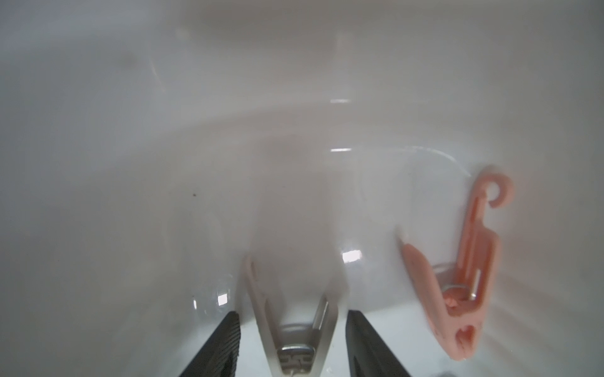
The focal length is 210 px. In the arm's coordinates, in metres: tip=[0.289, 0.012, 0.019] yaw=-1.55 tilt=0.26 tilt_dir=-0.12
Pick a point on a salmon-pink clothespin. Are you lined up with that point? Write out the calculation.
Salmon-pink clothespin: at (454, 305)
Spot straight below the gripper: (293, 312)
Gap right in the picture ≈ 0.071 m
Gap up in the picture ≈ 0.008 m
Picture right, in the arm's axes = (cos(yaw), sin(yaw)) = (cos(-1.55), sin(-1.55)) = (0.021, -1.000)
Picture up, in the arm's axes = (-sin(yaw), cos(yaw)) = (1.000, 0.021)
Move = gap right × picture right + gap up × picture up = 0.071 × (0.021, -1.000) + 0.008 × (1.000, 0.021) = (0.009, -0.071) m
New position = tip + move = (0.289, 0.012) + (0.009, -0.071) = (0.298, -0.059) m
Length of the move = √(0.009² + (-0.071)²) = 0.072 m
Lined up (within 0.02 m)? 0.072 ≥ 0.02, so no
